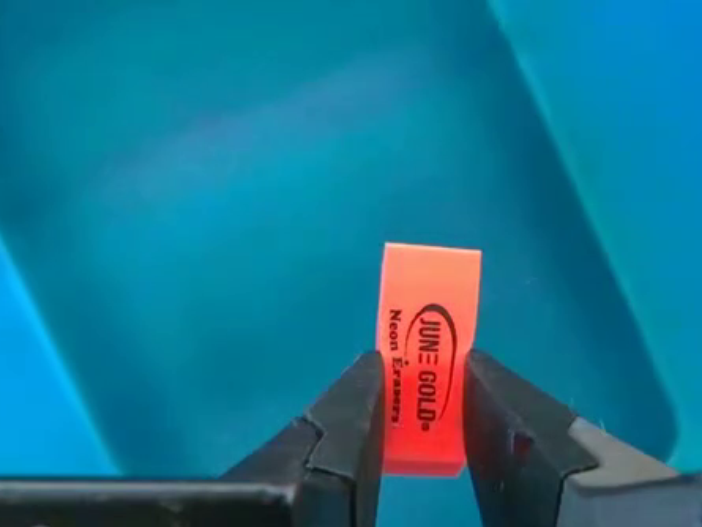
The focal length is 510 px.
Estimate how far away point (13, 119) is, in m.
0.15
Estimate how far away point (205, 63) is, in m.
0.15
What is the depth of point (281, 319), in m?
0.16
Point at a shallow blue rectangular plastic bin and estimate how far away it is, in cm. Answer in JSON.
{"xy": [158, 237], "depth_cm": 15.4}
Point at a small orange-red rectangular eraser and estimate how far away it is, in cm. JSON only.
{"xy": [428, 355], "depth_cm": 10.1}
